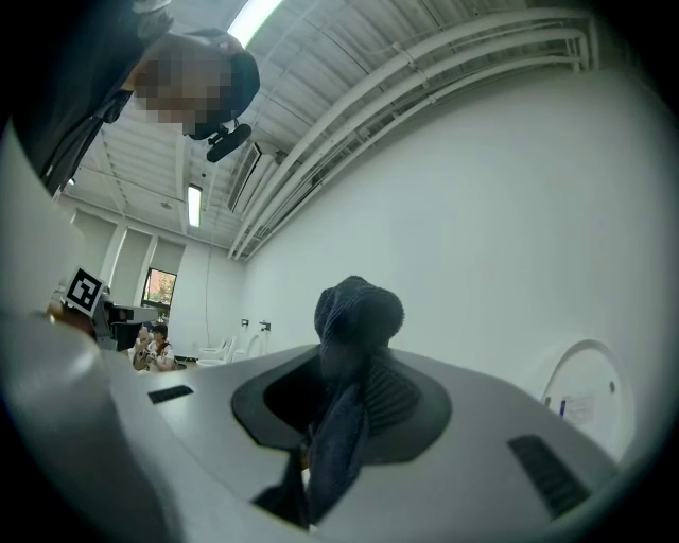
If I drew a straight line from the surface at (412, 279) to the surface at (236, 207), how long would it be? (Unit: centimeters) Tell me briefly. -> The straight-line distance between the surface at (412, 279) and the surface at (236, 207) is 248 cm.
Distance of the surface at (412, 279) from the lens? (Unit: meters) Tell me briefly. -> Seen from the camera, the surface at (412, 279) lies at a depth of 0.75 m.
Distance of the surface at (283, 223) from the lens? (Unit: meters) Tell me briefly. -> In camera coordinates, the surface at (283, 223) has a depth of 2.16 m.
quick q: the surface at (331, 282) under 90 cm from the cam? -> no
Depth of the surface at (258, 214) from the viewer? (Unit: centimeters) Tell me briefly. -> The surface at (258, 214) lies at roughly 217 cm from the camera.
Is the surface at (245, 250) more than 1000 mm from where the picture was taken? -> yes
